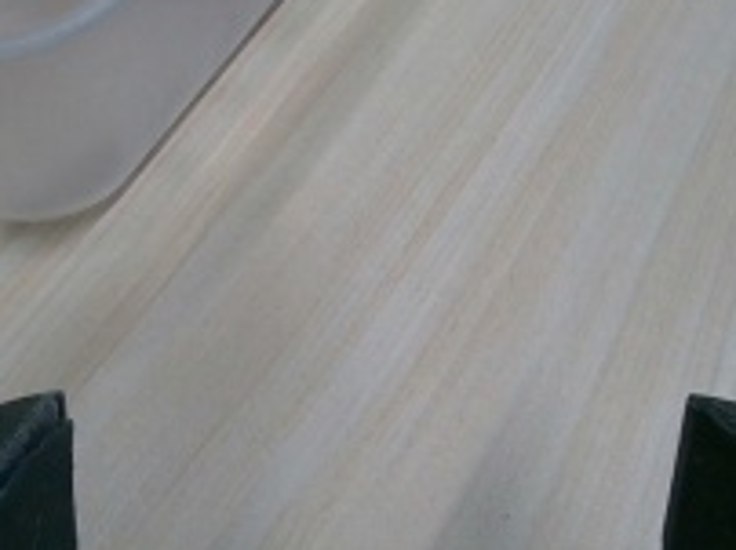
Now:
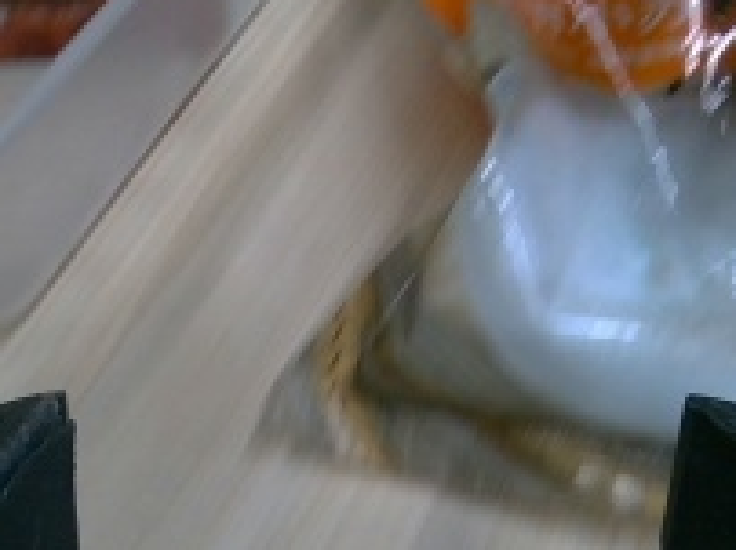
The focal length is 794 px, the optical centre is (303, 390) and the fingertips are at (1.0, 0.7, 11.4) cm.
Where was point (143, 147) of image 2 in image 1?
[232, 46]
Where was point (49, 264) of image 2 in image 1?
[138, 151]
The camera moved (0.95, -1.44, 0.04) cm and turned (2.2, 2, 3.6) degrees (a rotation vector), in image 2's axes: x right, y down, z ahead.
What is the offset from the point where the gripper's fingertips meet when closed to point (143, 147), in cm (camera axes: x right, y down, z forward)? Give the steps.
Same point in image 1: (232, 46)
Lens distortion: small
With the camera's turn undone = (232, 46) rotated by (-2.2, -2, -3.6) degrees = (185, 86)
Parallax in y = 86 − 147 = -61 px
Pixels from centre = 86 − 390 = -304 px
Depth = (focal length × move down − pixels from centre × move ahead) / parallax = (794 × (-1.44) − (-304) × 0.04) / (-61) = (-1143.36 − (-12.16)) / (-61) = -1131.2 / (-61) = 18.5 cm
Right of the camera = (x − centre x) × depth / focal length = (143 − 303) × 18.5 / 794 = -3.7 cm
Down from the camera = (y − centre y) × depth / focal length = (147 − 390) × 18.5 / 794 = -5.7 cm
Offset = (right, down, depth) − fingertips = (-3.7, -5.7, 18.5) − (1.0, 0.7, 11.4) = (-4.7, -6.4, 7.1) cm
Would closing now pinch that exact spot? no
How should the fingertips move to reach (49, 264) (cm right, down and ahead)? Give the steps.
Same point in image 1: (138, 151)
Lens distortion: small
With the camera's turn undone = (138, 151) rotated by (-2.2, -2, -3.6) degrees = (97, 194)
Parallax in y = 194 − 264 = -70 px
Pixels from centre = 194 − 390 = -196 px
Depth = (focal length × move down − pixels from centre × move ahead) / parallax = (794 × (-1.44) − (-196) × 0.04) / (-70) = (-1143.36 − (-7.84)) / (-70) = -1135.52 / (-70) = 16.2 cm
Right of the camera = (x − centre x) × depth / focal length = (49 − 303) × 16.2 / 794 = -5.2 cm
Down from the camera = (y − centre y) × depth / focal length = (264 − 390) × 16.2 / 794 = -2.6 cm
Offset = (right, down, depth) − fingertips = (-5.2, -2.6, 16.2) − (1.0, 0.7, 11.4) = (-6.2, -3.3, 4.8) cm
Would closing now pinch that exact spot? no
